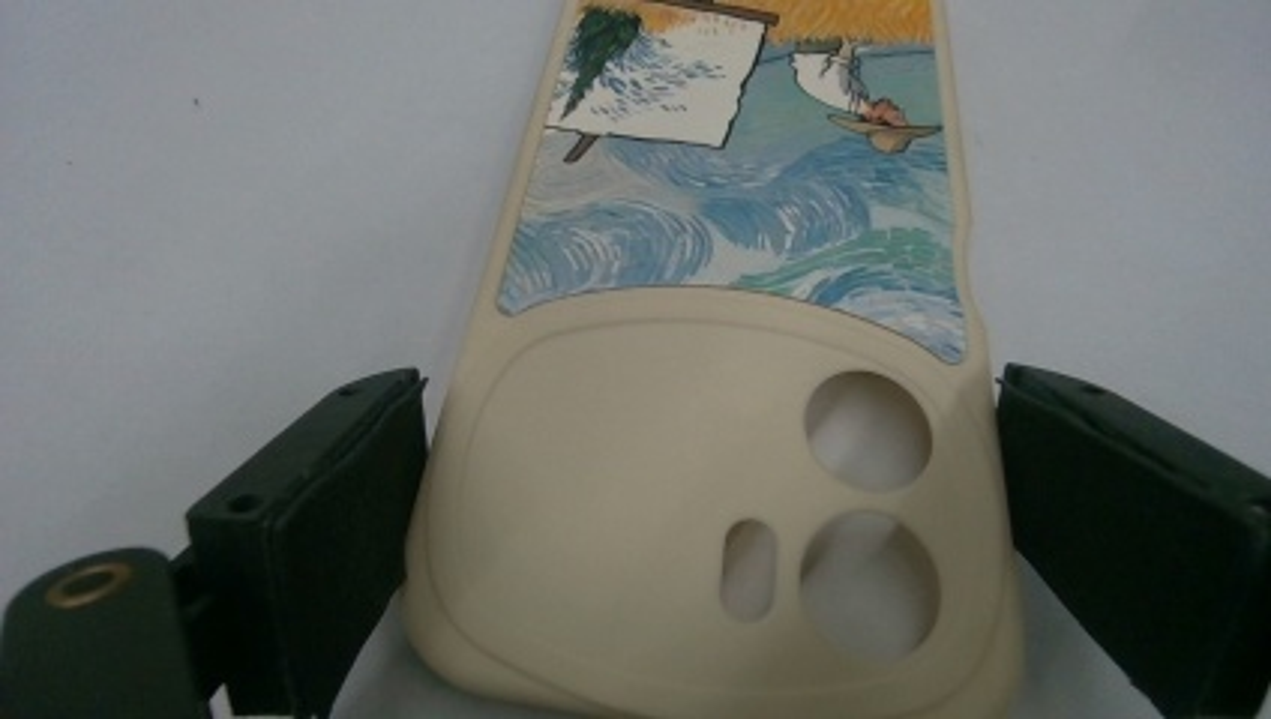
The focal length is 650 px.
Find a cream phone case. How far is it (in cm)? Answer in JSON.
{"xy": [708, 546], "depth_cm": 7.9}
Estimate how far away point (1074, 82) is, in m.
0.14
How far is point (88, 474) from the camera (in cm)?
10.5
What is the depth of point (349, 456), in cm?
6.9
